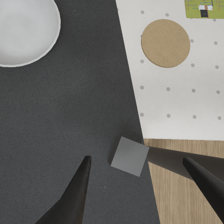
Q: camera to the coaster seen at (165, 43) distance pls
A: 320 millimeters
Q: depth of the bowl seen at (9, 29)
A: 287 millimeters
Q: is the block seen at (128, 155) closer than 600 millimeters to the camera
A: Yes
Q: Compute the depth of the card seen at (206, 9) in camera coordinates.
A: 343 millimeters
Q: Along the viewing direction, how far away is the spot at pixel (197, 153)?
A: 1196 millimeters
